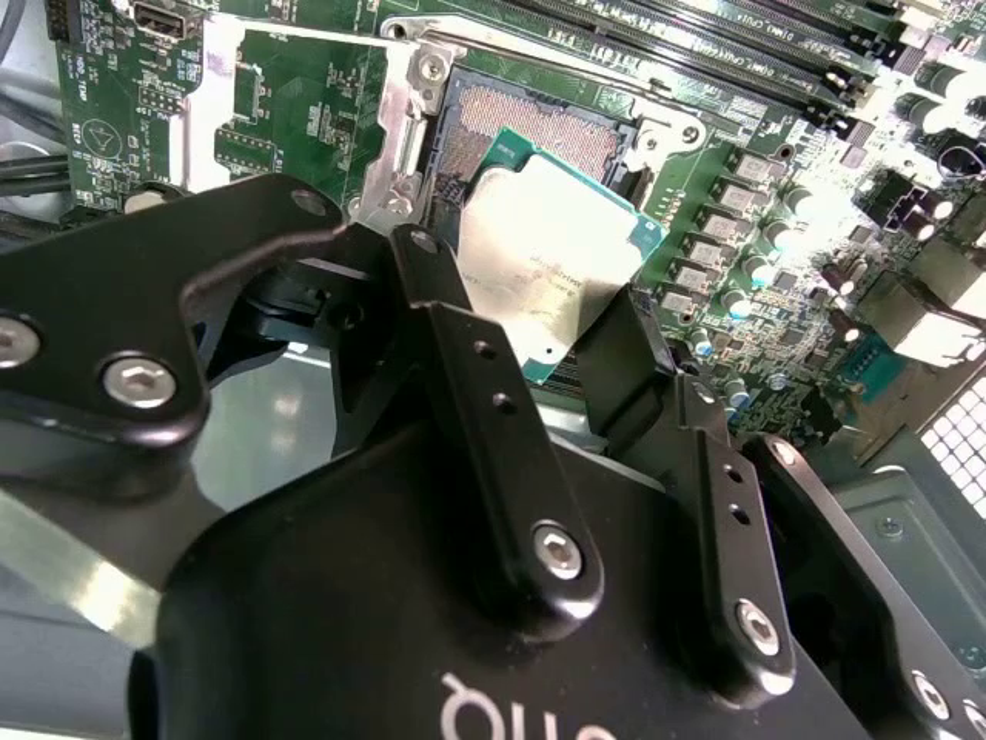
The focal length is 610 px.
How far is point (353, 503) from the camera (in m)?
0.069
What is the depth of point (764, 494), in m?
0.120
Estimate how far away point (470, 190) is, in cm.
14.0
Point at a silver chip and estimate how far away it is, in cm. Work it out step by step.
Pixel: (547, 262)
Endpoints: (460, 209), (604, 308)
Span in the image = sqrt((604 - 460)**2 + (308 - 209)**2) = 175 px
Actual span ~ 4.5 cm
Depth = focal length * actual span / span in the image = 610 * 4.5 / 175 = 15.7 cm
